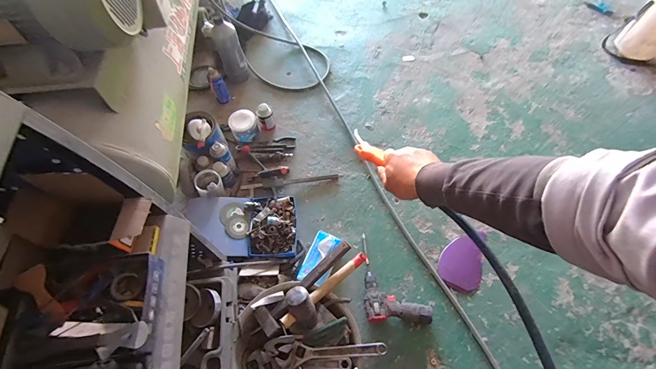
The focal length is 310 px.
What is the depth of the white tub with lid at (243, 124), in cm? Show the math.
Edges: (244, 108), (244, 143)
Real size ≈ 13.8 cm
Size in pixels = 143 − 108 = 35 px
Depth = focal length × real size ÷ size in pixels = 310 × 13.8 ÷ 35 = 122.2 cm
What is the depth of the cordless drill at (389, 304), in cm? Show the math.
Edges: (364, 308), (432, 308)
Real size ≈ 21.2 cm
Size in pixels = 432 − 364 = 68 px
Depth = focal length × real size ÷ size in pixels = 310 × 21.2 ÷ 68 = 96.6 cm
